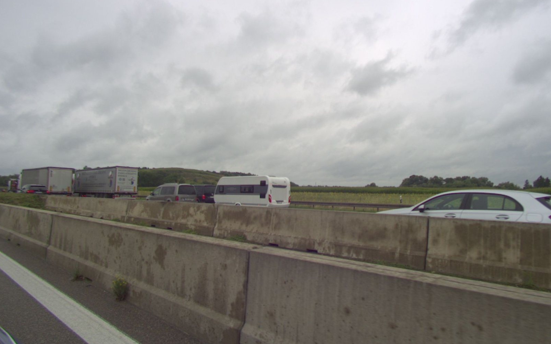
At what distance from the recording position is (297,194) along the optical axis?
24.2 meters

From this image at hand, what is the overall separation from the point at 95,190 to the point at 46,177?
5712 millimetres

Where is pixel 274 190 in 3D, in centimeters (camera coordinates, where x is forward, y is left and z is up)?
(2272, 1, -118)

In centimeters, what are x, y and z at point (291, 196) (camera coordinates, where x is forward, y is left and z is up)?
(2383, -110, -167)

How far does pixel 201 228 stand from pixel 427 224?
21.5 feet

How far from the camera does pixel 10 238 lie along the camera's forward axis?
30.4 ft

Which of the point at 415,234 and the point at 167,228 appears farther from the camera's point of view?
the point at 167,228

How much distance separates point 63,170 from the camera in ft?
137

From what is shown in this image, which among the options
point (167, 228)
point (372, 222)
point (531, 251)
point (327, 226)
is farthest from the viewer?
point (167, 228)

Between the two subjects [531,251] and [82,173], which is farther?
[82,173]

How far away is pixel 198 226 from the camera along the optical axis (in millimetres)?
10367

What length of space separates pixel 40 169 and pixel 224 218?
40030mm

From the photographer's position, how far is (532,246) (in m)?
4.70

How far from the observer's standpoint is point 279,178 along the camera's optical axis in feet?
76.7

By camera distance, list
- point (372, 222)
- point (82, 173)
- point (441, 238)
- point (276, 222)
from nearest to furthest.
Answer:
point (441, 238), point (372, 222), point (276, 222), point (82, 173)

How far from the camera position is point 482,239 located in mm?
5158

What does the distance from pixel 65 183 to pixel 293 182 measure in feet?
103

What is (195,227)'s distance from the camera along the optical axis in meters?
10.4

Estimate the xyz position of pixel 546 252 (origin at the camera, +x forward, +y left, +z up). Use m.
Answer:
(4.56, -3.74, -1.08)

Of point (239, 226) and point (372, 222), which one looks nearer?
point (372, 222)

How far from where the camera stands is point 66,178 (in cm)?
4198

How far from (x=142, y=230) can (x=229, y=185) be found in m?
14.1

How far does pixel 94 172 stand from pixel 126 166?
7.32 m
